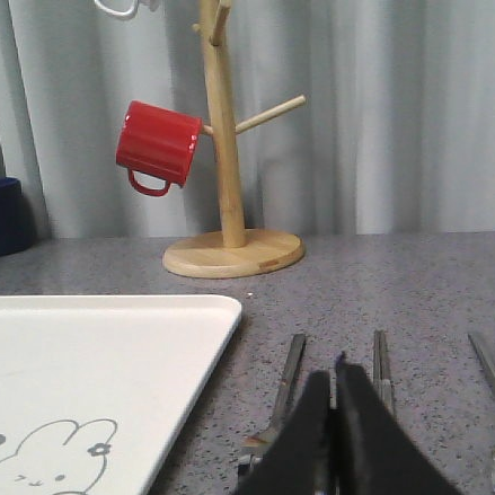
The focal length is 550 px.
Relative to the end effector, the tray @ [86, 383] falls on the left.
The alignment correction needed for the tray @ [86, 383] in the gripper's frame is 16 centimetres to the left and 13 centimetres down.
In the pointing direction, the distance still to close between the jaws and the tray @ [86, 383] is 20 centimetres.
